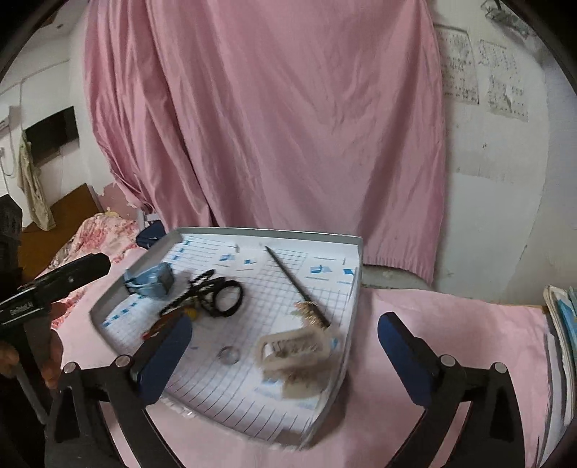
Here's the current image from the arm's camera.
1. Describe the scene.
A shallow white tray with a grey rim holds several small items, including a roll of tape, a dark stick and some black and brown objects. It rests on a pink surface, with a large pink curtain hanging behind it. Black gripper fingers reach in from the bottom of the view, and part of a person's hand shows at the left edge.
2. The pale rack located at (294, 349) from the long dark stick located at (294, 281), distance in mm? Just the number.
107
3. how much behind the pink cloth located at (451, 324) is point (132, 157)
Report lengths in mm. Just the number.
736
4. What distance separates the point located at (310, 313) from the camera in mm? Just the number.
203
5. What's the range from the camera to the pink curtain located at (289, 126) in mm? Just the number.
631
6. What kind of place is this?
It looks like a room in a home, with pale walls and fabric hanging up.
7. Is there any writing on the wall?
Yes, there is faint writing on the wall at the upper right.
